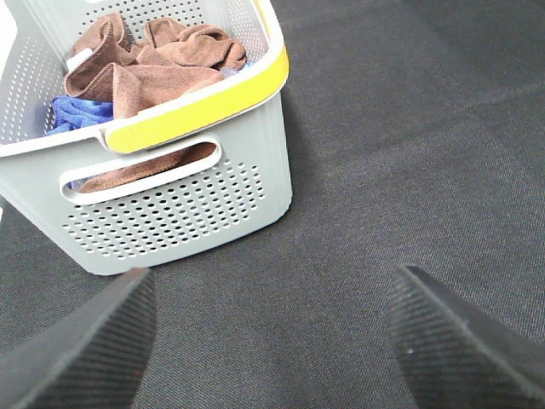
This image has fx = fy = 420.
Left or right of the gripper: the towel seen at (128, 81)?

left

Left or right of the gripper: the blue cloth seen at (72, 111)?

left

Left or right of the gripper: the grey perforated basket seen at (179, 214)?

left

